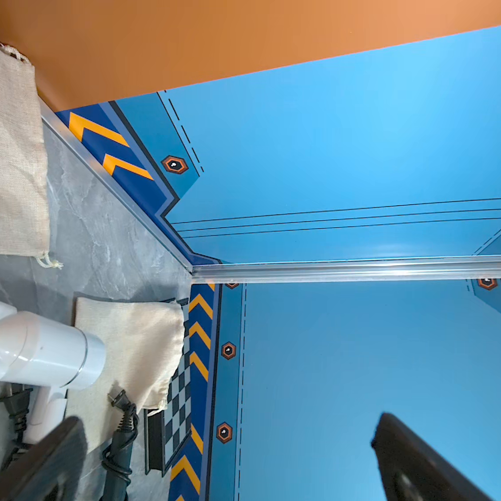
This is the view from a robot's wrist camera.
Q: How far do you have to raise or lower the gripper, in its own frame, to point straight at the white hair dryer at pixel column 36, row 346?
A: 4.5 inches down
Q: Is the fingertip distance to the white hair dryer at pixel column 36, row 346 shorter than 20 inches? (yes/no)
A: yes
